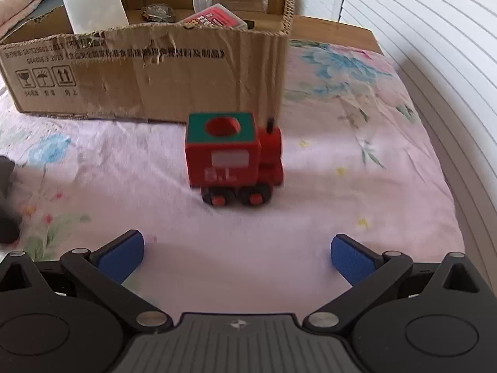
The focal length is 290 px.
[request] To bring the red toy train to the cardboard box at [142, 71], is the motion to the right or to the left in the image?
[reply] left
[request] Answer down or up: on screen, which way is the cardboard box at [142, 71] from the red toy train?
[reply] up
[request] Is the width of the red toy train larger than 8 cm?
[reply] No
